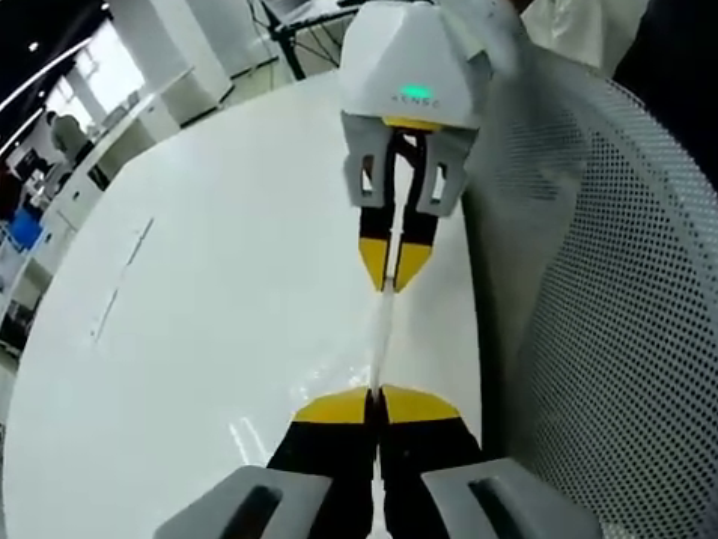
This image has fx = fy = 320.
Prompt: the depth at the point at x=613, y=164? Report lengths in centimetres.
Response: Approximately 14.2 cm.

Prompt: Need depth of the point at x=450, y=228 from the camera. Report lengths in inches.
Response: Estimated at 11.9 in.

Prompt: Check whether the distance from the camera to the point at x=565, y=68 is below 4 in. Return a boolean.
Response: false

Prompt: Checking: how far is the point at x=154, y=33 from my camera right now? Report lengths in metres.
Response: 2.957 m.

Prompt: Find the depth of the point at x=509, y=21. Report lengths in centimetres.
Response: The depth is 9.1 cm.

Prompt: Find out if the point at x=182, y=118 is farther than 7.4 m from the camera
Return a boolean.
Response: false

